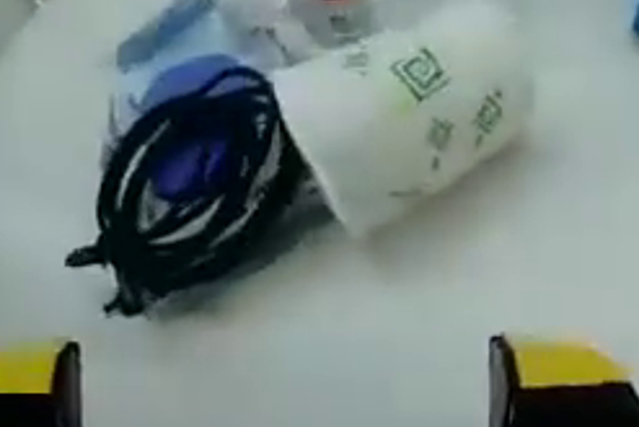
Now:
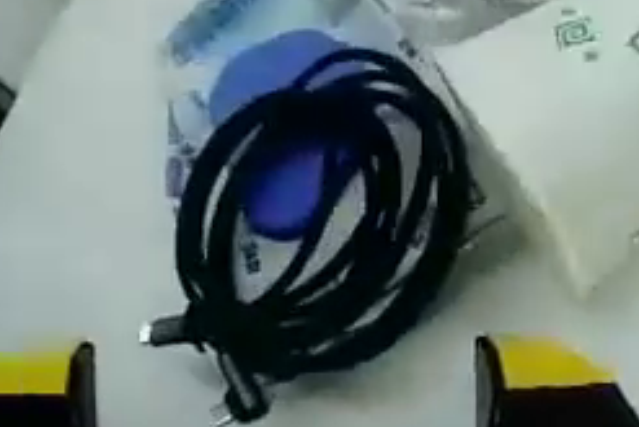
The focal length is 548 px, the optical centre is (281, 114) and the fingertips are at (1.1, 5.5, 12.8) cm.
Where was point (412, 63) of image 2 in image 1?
[269, 82]
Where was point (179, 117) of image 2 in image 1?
[117, 114]
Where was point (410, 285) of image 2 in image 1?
[246, 231]
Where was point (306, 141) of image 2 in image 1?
[201, 135]
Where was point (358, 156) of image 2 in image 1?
[230, 142]
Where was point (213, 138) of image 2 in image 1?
[133, 128]
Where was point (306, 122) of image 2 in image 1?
[205, 123]
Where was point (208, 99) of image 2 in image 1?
[139, 101]
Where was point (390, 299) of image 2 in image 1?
[233, 236]
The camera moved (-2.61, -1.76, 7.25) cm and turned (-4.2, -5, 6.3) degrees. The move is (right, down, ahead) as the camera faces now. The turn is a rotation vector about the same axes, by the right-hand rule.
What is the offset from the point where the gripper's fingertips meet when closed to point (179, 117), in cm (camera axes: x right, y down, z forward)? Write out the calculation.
In image 1: (117, 114)
Lens distortion: small
Corrected for the turn = (117, 114) rotated by (4.2, 5, -6.3) degrees = (166, 89)
Disparity in y = 89 - 117 = -28 px
Pixels from centre = 89 - 114 = -25 px
Depth = (focal length × move down - pixels from centre × move ahead) / disparity = (548 × (-1.76) - (-25) × 7.25) / (-28) = (-964.48 - (-181.25)) / (-28) = -783.23 / (-28) = 28.0 cm
Right of the camera = (x - centre x) × depth / focal length = (179 - 281) × 28.0 / 548 = -5.2 cm
Down from the camera = (y - centre y) × depth / focal length = (117 - 114) × 28.0 / 548 = 0.2 cm
Offset = (right, down, depth) - fingertips = (-5.2, 0.2, 28.0) - (1.1, 5.5, 12.8) = (-6.3, -5.3, 15.2) cm
Between the fingers? no
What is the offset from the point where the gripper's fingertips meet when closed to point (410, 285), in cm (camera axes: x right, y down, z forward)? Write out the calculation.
In image 1: (246, 231)
Lens distortion: small
Corrected for the turn = (246, 231) rotated by (4.2, 5, -6.3) degrees = (305, 190)
Disparity in x = 305 - 410 = -105 px
Pixels from centre = 305 - 281 = 24 px
Depth = (focal length × move right - pixels from centre × move ahead) / disparity = (548 × (-2.61) - 24 × 7.25) / (-105) = (-1430.28 - 174) / (-105) = -1604.28 / (-105) = 15.3 cm
Right of the camera ≈ 3.8 cm
Down from the camera ≈ 5.0 cm
Offset = (right, down, depth) - fingertips = (3.8, 5.0, 15.3) - (1.1, 5.5, 12.8) = (2.7, -0.5, 2.5) cm
Between the fingers? no
